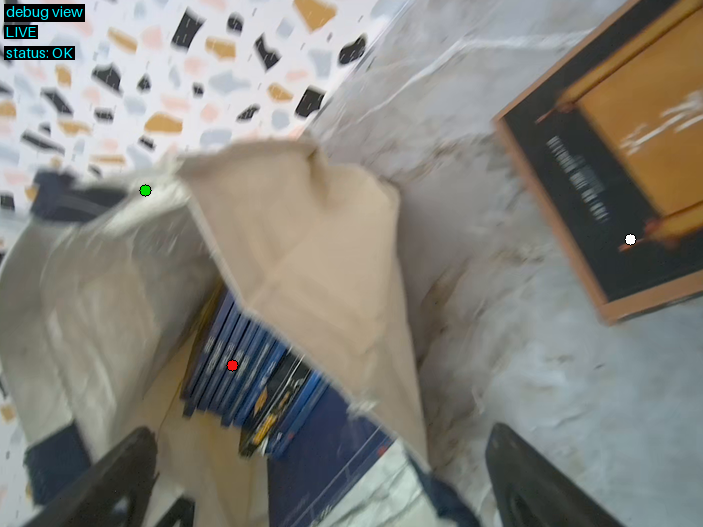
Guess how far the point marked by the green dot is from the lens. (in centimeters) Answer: 17.2 cm
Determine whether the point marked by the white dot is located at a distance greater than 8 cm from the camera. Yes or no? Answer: yes
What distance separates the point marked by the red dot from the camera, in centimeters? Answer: 31.9 cm
